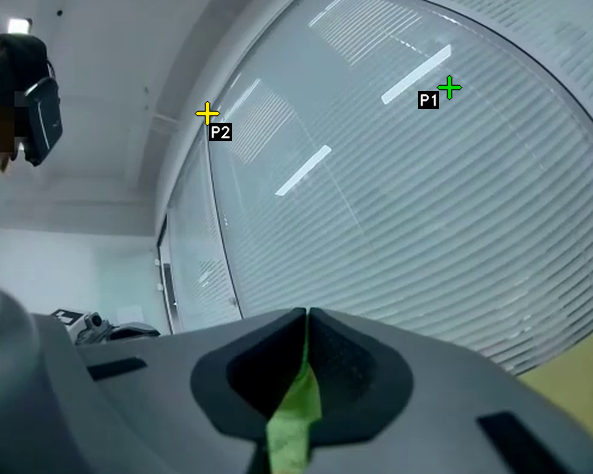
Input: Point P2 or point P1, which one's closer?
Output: Point P1
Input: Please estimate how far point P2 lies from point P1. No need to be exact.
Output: ~136 cm
